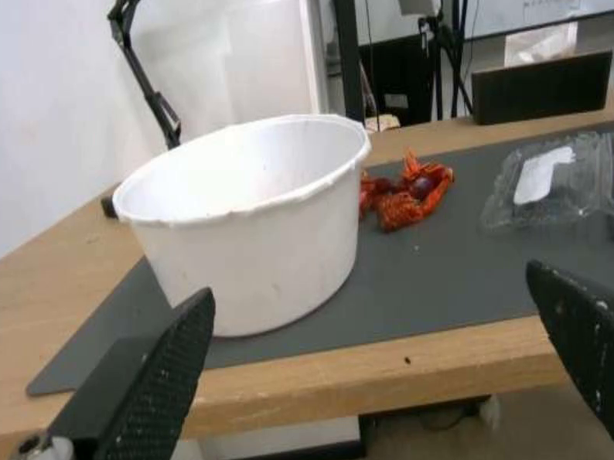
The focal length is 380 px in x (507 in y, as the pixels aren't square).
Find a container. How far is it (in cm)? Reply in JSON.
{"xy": [244, 212], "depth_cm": 25.0}
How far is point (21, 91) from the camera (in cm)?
80.7
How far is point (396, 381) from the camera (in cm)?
24.6
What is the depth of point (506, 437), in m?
1.141
